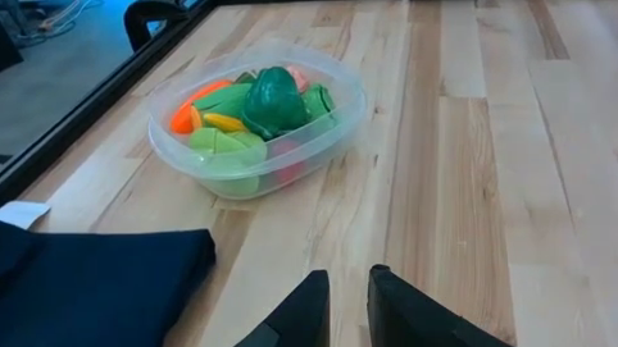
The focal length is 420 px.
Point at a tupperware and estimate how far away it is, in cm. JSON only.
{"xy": [239, 177], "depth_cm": 29.1}
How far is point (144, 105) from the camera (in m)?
0.466
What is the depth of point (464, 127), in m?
0.366
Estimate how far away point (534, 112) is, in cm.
37.1
